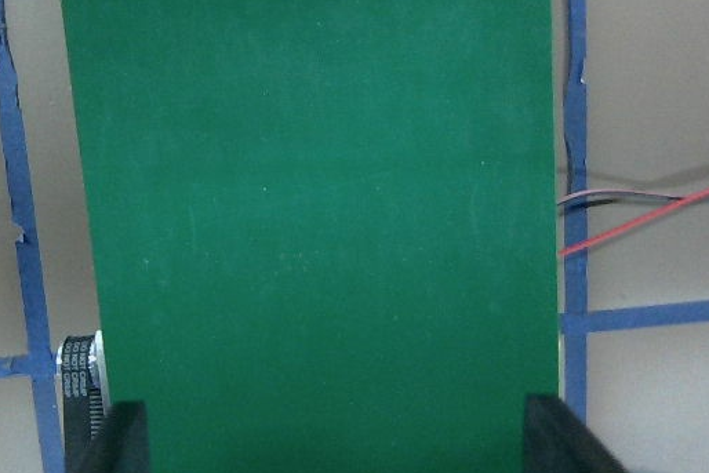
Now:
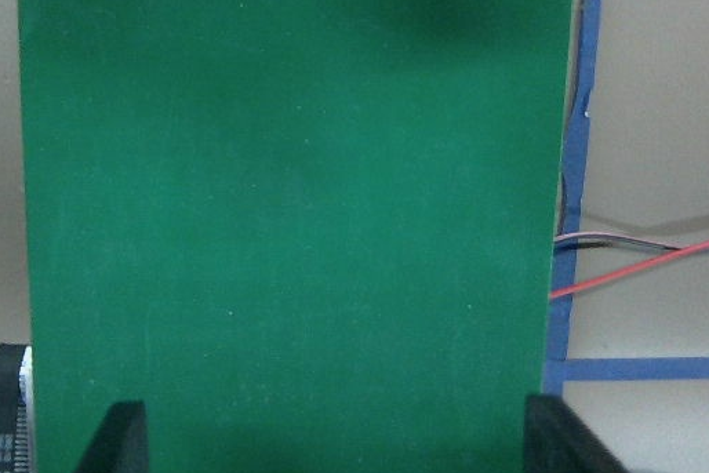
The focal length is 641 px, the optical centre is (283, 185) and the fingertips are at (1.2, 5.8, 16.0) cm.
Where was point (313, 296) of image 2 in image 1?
[337, 275]
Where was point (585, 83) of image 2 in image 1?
[578, 51]
